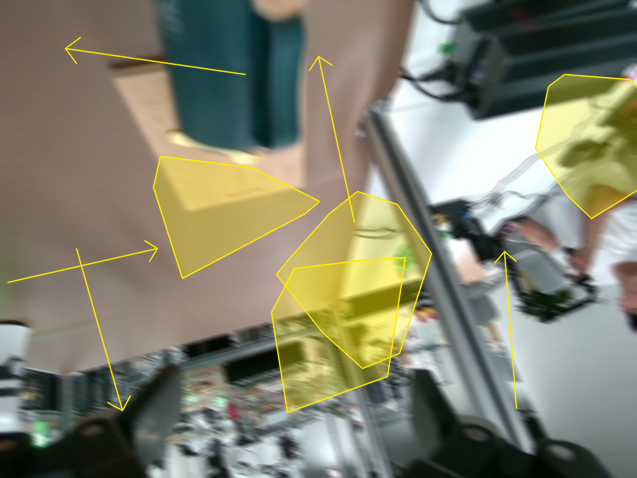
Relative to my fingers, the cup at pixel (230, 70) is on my left.
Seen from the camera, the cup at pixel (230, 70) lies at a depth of 7.8 inches.
